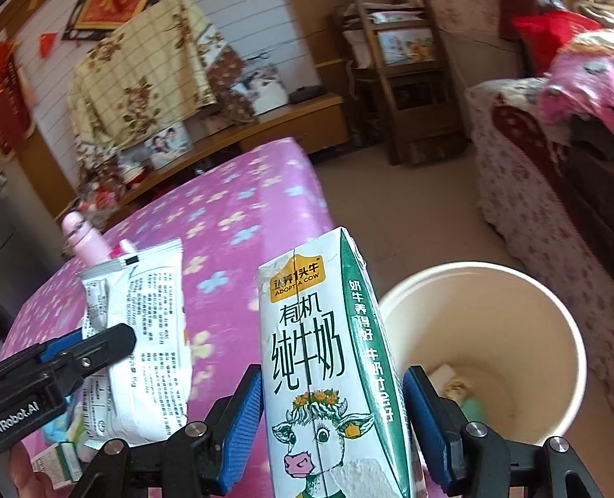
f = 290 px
Looking through the camera, the pale bin seen at (484, 355) is about 41 cm away.
The Euclidean distance from the spot at pixel (106, 426) to the pale bin seen at (484, 355) measures 52 cm.
From the camera's viewpoint, the farther of the spot at pixel (563, 383) and the spot at pixel (275, 286) is the spot at pixel (563, 383).
The spot at pixel (205, 451) sits 6 cm from the camera.
Looking at the spot at pixel (153, 389) and the spot at pixel (248, 249), the one further back is the spot at pixel (248, 249).
Measured point to point, the spot at pixel (275, 286) and the spot at pixel (153, 389) are 10 cm apart.
